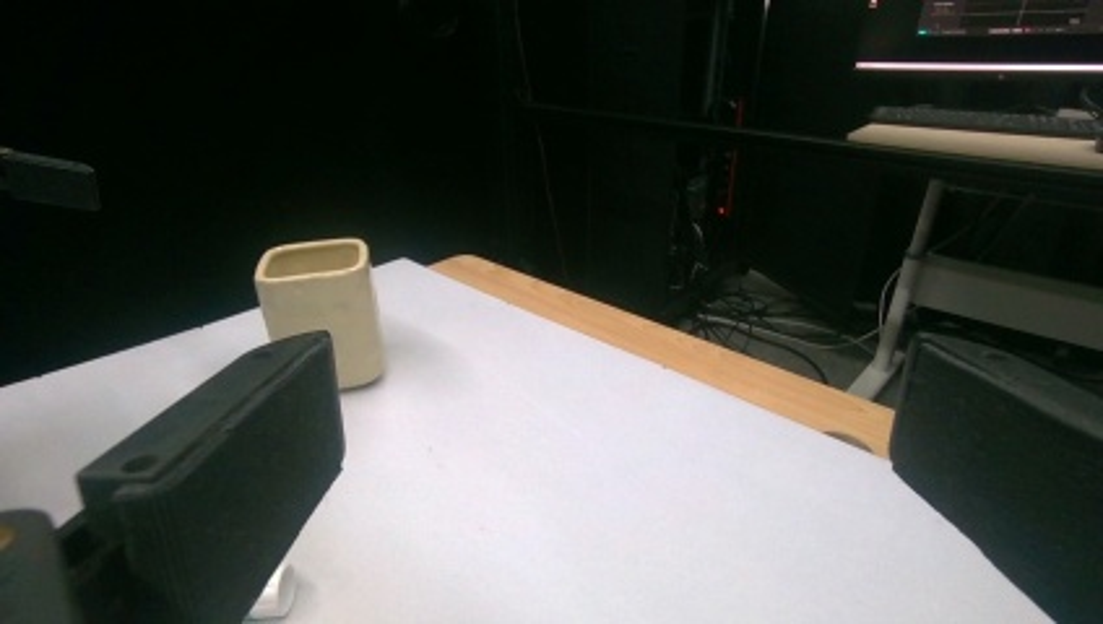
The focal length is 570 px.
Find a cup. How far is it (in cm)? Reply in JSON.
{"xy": [316, 292], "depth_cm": 42.8}
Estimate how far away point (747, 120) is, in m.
2.089
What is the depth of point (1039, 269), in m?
1.694
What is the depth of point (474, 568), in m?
0.321
